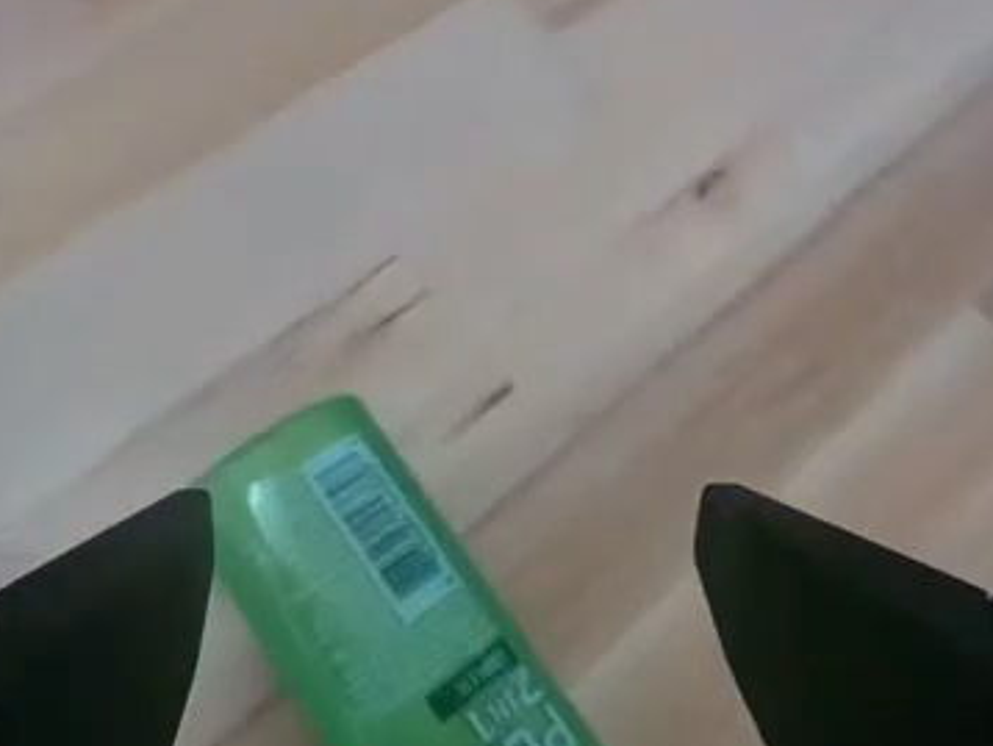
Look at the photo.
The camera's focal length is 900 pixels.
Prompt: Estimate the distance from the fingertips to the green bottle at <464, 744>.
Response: 4.9 centimetres

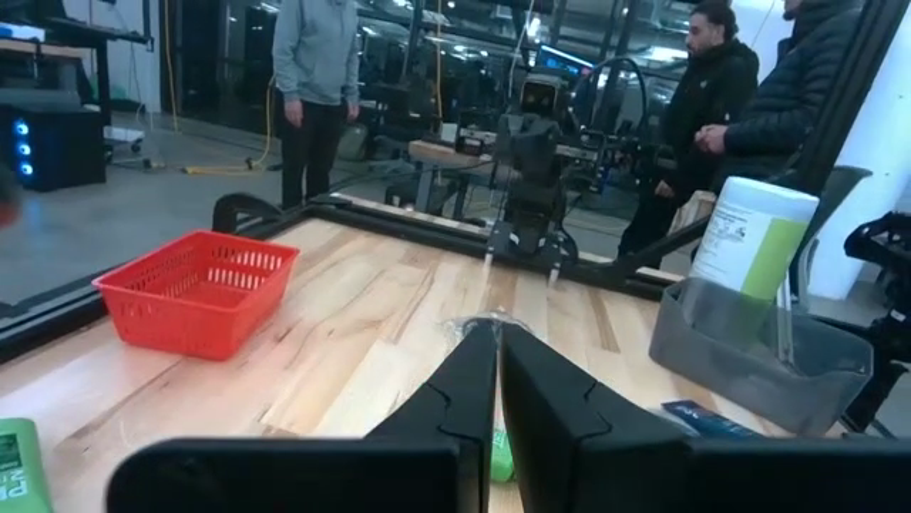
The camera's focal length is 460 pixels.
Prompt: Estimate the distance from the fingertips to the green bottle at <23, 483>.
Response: 27.0 centimetres

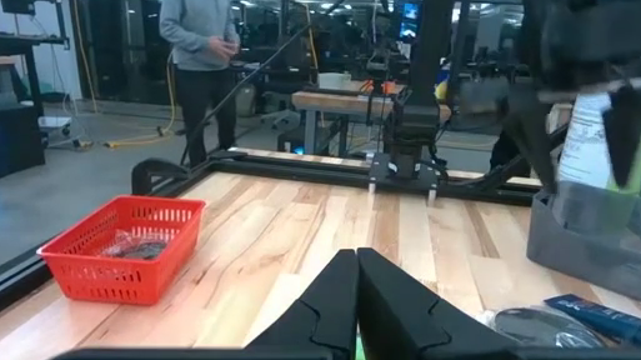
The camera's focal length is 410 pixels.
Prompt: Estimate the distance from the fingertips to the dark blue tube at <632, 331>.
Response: 39.0 centimetres

